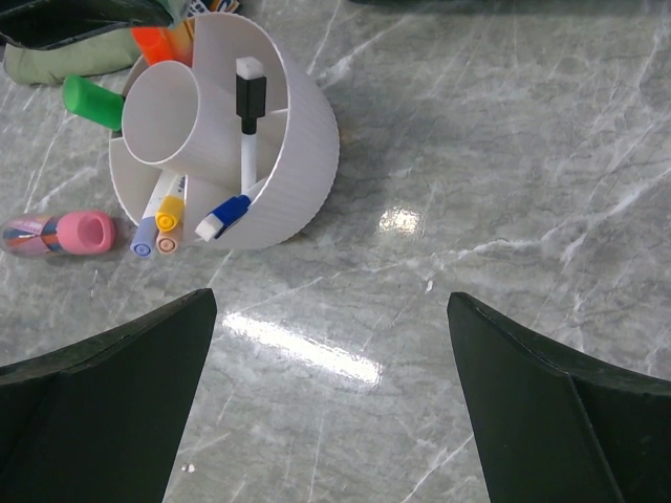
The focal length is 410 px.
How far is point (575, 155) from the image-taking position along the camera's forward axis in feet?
0.842

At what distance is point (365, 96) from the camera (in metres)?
0.317

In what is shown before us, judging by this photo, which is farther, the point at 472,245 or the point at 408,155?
the point at 408,155

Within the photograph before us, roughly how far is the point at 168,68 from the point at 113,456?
0.725 feet

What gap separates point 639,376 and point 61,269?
0.521 m

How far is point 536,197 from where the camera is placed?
0.264 meters

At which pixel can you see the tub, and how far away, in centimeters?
[293, 135], 23.4 centimeters

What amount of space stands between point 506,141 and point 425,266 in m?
0.100

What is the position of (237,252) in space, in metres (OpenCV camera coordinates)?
(-0.091, 0.002, 0.354)

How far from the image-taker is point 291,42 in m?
0.349

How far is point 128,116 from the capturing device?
249 millimetres

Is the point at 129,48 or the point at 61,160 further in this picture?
the point at 61,160

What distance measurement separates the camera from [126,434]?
9.1 centimetres

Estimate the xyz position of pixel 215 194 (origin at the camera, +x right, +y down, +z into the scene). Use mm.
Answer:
(-84, -36, 270)

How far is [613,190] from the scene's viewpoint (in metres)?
0.247

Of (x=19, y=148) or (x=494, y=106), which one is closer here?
(x=494, y=106)

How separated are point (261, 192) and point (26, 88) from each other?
0.465 meters

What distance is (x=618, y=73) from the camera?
0.251 m
